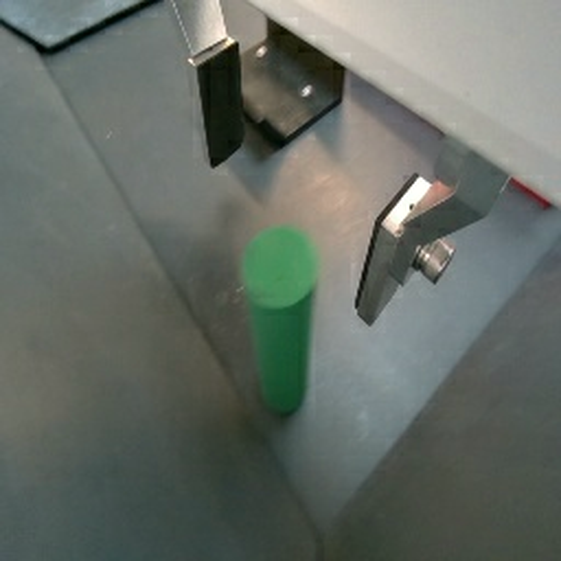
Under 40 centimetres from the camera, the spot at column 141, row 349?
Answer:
Yes.
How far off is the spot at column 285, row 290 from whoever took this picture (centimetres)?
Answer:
About 14 centimetres.
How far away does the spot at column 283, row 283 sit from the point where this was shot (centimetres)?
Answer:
About 14 centimetres.
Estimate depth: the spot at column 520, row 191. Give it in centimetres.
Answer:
About 29 centimetres.
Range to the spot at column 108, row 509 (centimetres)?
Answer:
About 13 centimetres.
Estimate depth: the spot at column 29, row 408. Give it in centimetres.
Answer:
About 14 centimetres.
